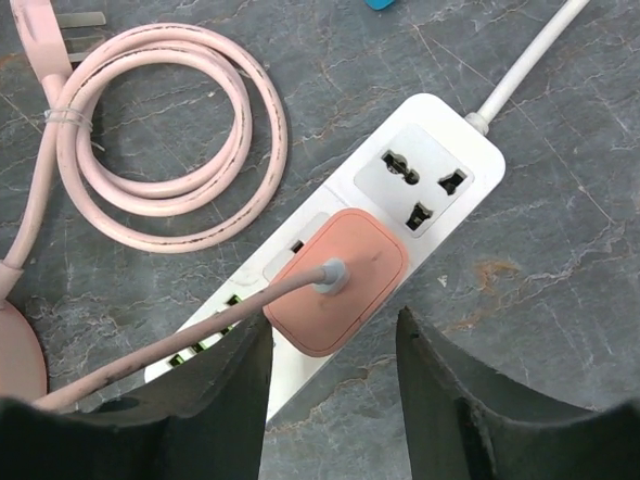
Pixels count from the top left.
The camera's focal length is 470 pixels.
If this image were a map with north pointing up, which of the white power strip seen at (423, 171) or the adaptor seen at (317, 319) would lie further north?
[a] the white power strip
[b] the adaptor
[a] the white power strip
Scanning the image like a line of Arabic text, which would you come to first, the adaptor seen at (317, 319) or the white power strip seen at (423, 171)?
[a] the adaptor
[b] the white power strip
[b] the white power strip
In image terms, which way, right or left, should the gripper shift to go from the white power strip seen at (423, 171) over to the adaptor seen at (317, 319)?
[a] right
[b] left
[b] left
